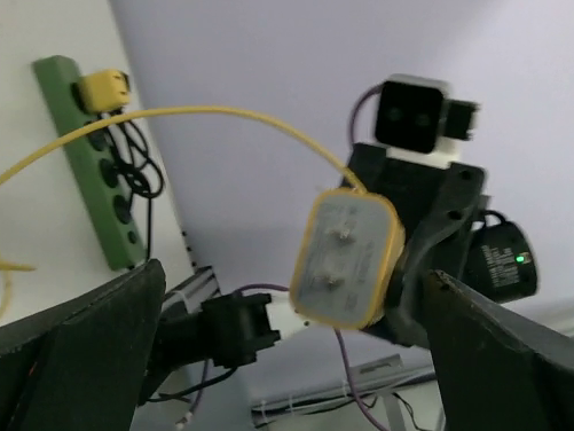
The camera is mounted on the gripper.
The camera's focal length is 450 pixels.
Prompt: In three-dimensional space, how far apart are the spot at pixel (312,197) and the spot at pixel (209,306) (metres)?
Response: 0.356 m.

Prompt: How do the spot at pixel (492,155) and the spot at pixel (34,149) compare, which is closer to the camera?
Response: The spot at pixel (34,149).

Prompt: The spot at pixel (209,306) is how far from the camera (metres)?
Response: 0.553 m.

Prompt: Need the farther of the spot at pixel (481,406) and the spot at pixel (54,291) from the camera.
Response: The spot at pixel (54,291).

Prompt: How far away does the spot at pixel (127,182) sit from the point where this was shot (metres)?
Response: 0.579 m.

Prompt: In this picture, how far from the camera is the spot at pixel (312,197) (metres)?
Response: 0.845 m.

